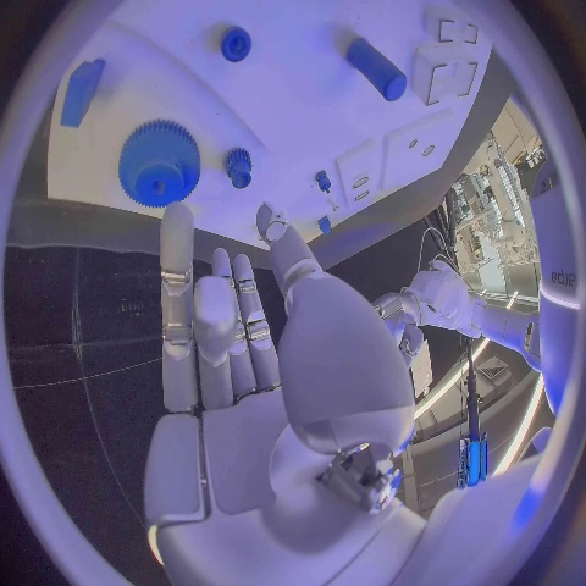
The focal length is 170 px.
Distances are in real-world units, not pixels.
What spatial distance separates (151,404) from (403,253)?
1.166 m

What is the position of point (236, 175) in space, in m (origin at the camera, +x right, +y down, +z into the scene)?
(-0.039, -0.073, 0.113)

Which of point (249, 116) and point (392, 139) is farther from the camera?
point (392, 139)

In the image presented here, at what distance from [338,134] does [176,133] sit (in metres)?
0.141

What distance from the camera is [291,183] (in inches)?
6.99

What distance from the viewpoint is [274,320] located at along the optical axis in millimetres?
957

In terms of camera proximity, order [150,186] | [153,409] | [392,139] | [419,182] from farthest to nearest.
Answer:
[153,409]
[419,182]
[392,139]
[150,186]

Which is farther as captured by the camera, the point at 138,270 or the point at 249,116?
the point at 138,270

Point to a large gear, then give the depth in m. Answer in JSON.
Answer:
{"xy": [159, 162], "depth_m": 0.072}

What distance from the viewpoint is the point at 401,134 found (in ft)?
0.431

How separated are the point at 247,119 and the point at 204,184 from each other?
0.065 m

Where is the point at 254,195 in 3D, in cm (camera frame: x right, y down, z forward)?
(-3.6, -8.8, 17.3)

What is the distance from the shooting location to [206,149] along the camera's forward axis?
10.0 centimetres

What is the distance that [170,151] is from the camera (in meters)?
0.076

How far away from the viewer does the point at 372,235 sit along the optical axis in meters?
0.510

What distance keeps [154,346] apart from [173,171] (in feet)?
2.100

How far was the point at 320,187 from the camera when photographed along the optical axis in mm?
180

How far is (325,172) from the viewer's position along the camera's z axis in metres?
0.174
